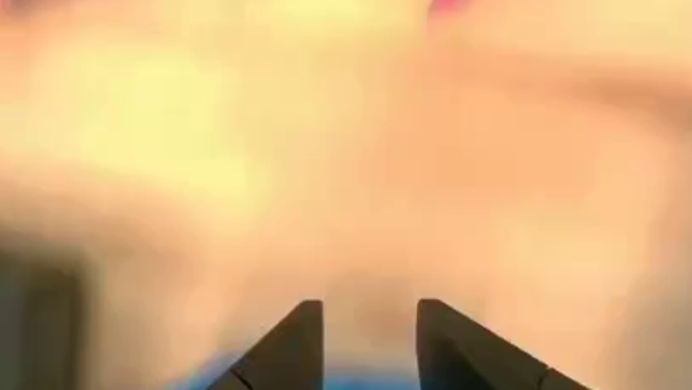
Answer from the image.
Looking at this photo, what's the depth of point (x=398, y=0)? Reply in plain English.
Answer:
It's roughly 16.4 cm from the lens.
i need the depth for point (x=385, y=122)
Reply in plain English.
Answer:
17.0 cm from the camera.
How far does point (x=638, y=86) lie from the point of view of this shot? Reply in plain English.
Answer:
I'd estimate 16.0 cm.
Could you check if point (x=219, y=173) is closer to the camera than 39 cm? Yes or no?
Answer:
Yes
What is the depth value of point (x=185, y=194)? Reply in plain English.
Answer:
Roughly 18.3 cm from the viewpoint.
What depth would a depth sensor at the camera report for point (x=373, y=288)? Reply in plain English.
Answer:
It's about 18.0 cm away.
